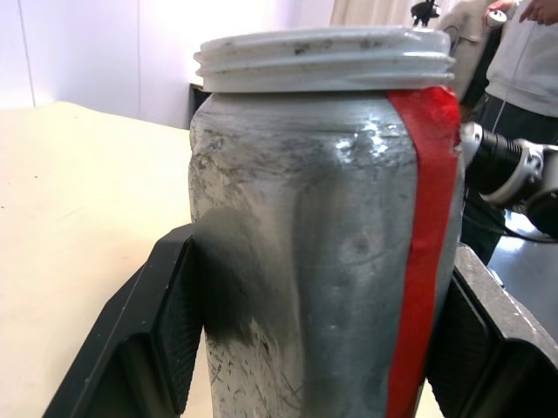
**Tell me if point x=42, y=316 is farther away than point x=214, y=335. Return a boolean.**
True

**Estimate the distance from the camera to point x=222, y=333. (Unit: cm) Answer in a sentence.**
The picture puts point x=222, y=333 at a depth of 7.9 centimeters.

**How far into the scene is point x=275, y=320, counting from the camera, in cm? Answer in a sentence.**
Point x=275, y=320 is at a depth of 6.4 centimeters.

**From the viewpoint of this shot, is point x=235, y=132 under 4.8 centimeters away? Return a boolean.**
False

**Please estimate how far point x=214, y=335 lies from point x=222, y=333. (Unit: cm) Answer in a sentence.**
The 3D distance between point x=214, y=335 and point x=222, y=333 comes to 0.5 centimeters.

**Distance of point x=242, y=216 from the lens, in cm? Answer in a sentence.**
The picture puts point x=242, y=216 at a depth of 6.3 centimeters.

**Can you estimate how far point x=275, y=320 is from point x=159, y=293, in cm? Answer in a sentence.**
As the crow flies, point x=159, y=293 to point x=275, y=320 is 2.3 centimeters.

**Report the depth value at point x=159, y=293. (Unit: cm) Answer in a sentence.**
Along the camera's viewing axis, point x=159, y=293 is 6.5 centimeters out.

